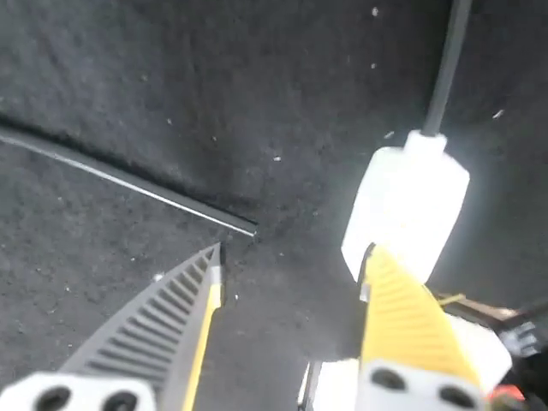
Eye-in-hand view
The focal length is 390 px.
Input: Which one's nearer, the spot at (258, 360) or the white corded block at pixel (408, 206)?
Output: The white corded block at pixel (408, 206) is closer.
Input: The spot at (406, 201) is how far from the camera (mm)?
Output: Roughly 127 mm.
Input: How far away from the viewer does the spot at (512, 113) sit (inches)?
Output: It's about 5.3 in away.
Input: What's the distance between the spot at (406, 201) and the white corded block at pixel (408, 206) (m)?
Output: The distance is about 0.002 m.
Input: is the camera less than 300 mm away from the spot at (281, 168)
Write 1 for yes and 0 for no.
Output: 1
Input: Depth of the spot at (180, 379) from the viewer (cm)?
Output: Close to 8.3 cm.
